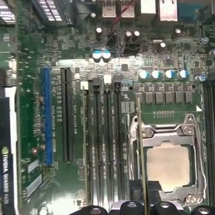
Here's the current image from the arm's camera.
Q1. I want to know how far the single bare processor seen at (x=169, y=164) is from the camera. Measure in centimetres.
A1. 21.2cm

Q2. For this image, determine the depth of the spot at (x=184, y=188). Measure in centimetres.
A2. 21.3cm

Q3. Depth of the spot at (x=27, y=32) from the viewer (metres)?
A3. 0.166m

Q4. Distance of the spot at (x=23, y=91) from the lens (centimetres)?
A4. 15.5cm

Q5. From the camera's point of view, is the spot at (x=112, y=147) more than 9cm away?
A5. Yep

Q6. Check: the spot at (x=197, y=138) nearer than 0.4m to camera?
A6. Yep

